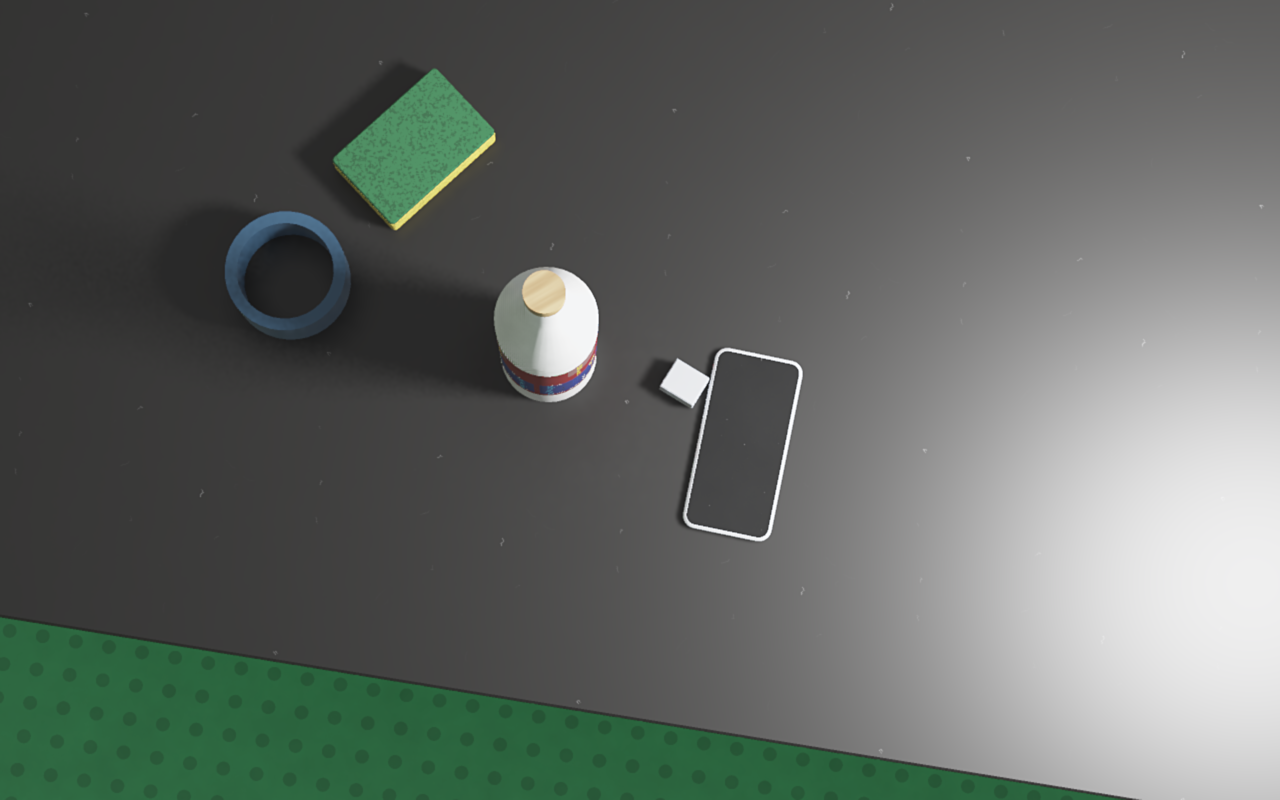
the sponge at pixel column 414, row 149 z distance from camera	2.11 metres
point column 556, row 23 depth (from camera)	2.15 metres
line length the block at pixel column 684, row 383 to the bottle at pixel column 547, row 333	0.24 metres
